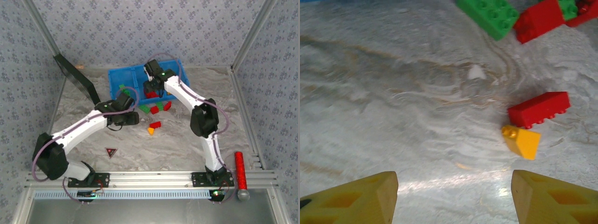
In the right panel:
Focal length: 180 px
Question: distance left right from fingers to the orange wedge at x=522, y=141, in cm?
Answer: right by 7.6 cm

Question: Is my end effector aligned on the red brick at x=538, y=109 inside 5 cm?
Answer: no

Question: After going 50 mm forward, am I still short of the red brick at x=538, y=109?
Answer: yes

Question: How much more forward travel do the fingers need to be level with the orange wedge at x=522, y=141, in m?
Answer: approx. 0.099 m

